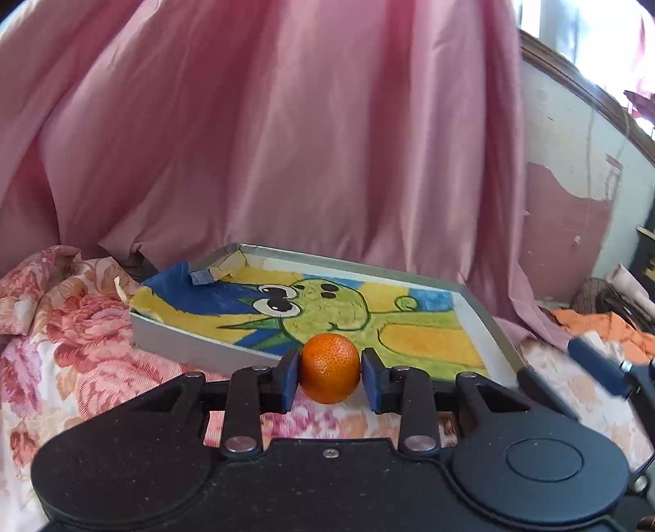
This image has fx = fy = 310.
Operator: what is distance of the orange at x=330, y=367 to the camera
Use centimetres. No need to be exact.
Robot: 14 centimetres
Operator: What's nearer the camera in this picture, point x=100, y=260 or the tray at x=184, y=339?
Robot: the tray at x=184, y=339
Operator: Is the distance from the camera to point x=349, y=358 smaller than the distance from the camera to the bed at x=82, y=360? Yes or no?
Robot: yes
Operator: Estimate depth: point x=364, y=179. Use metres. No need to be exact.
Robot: 0.43 metres
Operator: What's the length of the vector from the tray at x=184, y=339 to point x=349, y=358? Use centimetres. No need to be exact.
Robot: 14 centimetres
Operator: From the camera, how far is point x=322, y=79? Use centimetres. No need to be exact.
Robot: 33 centimetres
